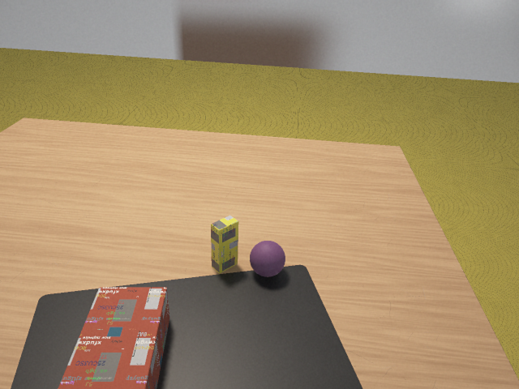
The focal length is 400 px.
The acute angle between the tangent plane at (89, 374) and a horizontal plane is 0°.
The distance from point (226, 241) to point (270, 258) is 2.9 inches.
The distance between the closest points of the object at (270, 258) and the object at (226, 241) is 0.9 inches.
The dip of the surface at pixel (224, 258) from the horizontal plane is 90°.
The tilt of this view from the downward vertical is 58°.
